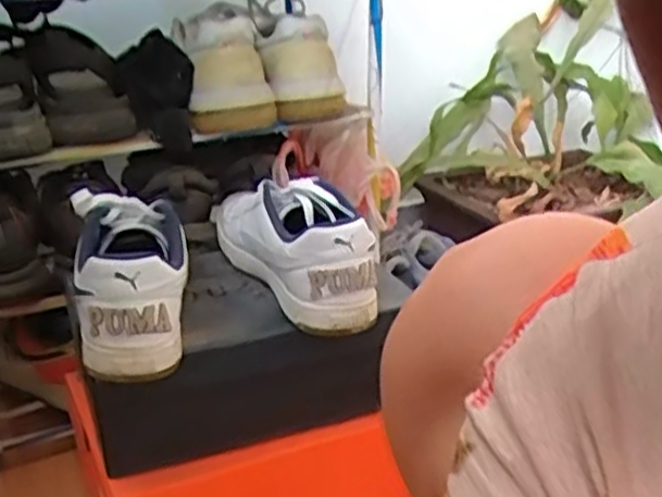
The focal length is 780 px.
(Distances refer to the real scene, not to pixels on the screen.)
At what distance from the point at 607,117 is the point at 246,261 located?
0.846 m

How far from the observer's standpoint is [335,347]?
2.425 ft

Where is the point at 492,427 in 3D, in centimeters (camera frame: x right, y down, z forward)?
(5.0, 5.6, 24.6)

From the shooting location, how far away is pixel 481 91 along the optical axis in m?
1.397

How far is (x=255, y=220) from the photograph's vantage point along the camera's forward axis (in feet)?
2.489

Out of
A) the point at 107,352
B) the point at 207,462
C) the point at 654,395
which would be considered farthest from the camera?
the point at 207,462

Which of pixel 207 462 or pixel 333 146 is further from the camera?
pixel 333 146

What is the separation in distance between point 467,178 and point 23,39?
2.517ft

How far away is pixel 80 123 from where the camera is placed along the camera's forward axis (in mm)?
824

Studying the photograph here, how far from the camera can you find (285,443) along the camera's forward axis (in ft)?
2.440

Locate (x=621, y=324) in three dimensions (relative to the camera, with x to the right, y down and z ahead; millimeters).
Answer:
(82, 22, 226)

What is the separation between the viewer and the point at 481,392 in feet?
0.866

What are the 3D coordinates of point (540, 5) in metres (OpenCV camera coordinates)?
(0.384, -0.445, 1.452)

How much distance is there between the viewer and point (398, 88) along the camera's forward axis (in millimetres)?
1196

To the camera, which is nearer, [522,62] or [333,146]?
[333,146]

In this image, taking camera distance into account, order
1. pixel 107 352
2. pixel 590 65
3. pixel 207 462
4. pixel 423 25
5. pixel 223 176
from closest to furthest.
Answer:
pixel 107 352 → pixel 207 462 → pixel 223 176 → pixel 423 25 → pixel 590 65

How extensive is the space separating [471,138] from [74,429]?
0.885m

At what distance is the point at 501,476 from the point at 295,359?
0.495 metres

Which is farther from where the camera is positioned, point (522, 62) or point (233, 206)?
point (522, 62)

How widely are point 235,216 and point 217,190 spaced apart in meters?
0.124

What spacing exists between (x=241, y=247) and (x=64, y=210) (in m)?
0.219

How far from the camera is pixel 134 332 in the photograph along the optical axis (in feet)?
1.977

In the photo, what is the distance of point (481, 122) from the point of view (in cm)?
146.1
